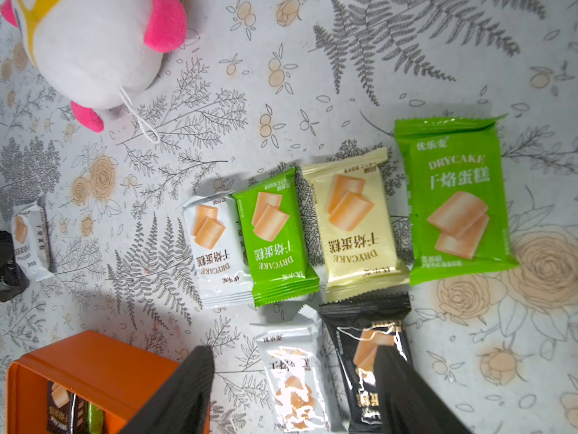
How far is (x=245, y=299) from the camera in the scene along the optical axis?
19.6cm

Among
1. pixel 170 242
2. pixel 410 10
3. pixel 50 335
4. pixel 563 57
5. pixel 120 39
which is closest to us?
pixel 563 57

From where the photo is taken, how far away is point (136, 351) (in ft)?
0.817

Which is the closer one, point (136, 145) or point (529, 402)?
point (529, 402)

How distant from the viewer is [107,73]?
0.189 metres

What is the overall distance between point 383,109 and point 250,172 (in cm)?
10.3

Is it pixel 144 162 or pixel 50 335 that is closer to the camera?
pixel 144 162

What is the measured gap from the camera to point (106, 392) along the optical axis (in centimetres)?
19.6

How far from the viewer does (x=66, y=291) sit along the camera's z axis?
303mm

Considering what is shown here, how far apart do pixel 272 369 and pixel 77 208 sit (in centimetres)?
27.4

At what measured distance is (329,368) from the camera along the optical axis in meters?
0.180

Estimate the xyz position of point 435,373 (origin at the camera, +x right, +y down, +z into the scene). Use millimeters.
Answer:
(89, 88, 154)

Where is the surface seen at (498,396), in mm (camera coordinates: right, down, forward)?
(117, 93, 142)

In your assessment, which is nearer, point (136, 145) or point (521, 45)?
point (521, 45)

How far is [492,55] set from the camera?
138 millimetres

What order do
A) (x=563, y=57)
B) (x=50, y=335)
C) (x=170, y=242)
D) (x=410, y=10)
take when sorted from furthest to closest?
(x=50, y=335)
(x=170, y=242)
(x=410, y=10)
(x=563, y=57)

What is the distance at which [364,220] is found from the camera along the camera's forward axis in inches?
6.03

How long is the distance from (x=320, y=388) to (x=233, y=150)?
0.171 m

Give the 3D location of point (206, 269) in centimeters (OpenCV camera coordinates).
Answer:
(-6.4, 3.8, 20.3)

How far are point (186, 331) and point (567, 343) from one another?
25.7cm

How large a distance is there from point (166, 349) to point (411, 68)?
28.8 centimetres

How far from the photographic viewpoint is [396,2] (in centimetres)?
15.6

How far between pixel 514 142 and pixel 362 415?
16.9 cm
